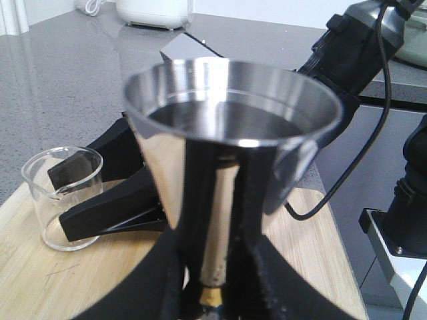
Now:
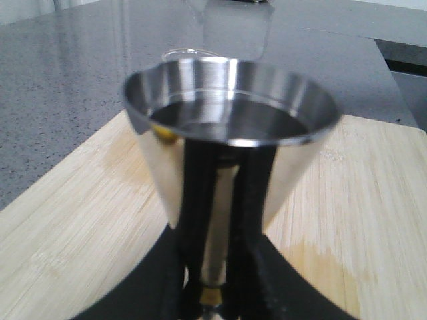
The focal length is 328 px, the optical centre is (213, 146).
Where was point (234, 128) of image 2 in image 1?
moved
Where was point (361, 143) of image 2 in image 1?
hidden
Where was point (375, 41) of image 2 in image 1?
hidden
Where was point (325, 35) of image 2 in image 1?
hidden
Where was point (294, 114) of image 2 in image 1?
moved
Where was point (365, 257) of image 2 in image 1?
out of view
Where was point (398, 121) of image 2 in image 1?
hidden
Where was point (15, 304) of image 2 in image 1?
out of view
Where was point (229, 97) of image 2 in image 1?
moved
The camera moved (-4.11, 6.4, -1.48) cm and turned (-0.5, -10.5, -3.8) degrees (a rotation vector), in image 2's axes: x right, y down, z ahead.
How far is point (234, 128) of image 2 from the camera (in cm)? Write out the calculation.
In image 1: it moved, so can't triangulate
Depth by eye: about 11.0 cm
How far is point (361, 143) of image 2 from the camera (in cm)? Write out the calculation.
In image 1: hidden, so can't triangulate
Depth by eye: about 29.2 cm
